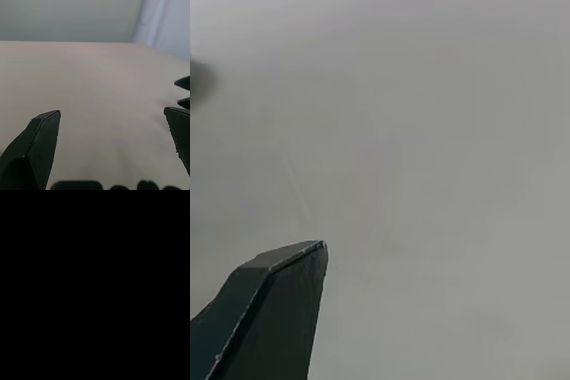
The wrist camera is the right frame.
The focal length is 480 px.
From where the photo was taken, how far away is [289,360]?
81 millimetres

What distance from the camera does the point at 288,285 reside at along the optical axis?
8.3 cm

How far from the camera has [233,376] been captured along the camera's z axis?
0.06 meters

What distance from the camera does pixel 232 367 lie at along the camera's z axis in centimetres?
6.3

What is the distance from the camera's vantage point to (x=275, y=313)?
0.250 feet

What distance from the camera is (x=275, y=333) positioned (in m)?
0.08
